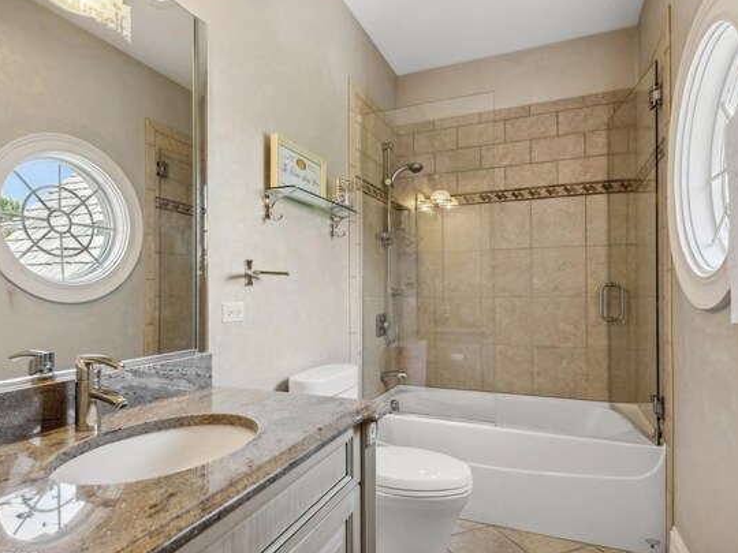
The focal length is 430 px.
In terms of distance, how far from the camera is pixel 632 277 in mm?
2666

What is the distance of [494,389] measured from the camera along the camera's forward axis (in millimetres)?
2819

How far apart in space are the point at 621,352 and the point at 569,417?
54 centimetres

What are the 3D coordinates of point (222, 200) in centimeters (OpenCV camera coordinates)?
(-54, -28, 157)

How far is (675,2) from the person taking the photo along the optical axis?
6.39ft

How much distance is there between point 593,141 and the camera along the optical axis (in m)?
2.96

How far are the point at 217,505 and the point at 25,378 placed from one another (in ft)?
2.08

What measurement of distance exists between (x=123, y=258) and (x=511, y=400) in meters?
2.64

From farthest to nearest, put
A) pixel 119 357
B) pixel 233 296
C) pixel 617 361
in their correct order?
pixel 617 361, pixel 233 296, pixel 119 357

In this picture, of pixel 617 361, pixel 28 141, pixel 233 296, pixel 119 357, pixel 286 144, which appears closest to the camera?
pixel 28 141

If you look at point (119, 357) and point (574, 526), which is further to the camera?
point (574, 526)

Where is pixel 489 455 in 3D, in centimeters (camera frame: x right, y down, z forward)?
(65, 96, 232)

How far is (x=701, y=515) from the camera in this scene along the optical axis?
1.59 meters

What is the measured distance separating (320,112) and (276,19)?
0.50 m

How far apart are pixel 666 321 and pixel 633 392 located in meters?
0.73

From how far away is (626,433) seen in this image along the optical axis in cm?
233

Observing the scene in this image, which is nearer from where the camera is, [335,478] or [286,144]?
[335,478]

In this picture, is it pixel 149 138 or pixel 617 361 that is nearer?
pixel 149 138

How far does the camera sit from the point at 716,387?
4.79 ft

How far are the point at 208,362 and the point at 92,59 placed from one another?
948 mm

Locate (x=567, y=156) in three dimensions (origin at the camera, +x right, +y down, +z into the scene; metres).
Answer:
(1.38, -0.83, 3.01)

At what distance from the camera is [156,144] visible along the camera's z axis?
132cm

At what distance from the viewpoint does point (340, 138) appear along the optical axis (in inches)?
101
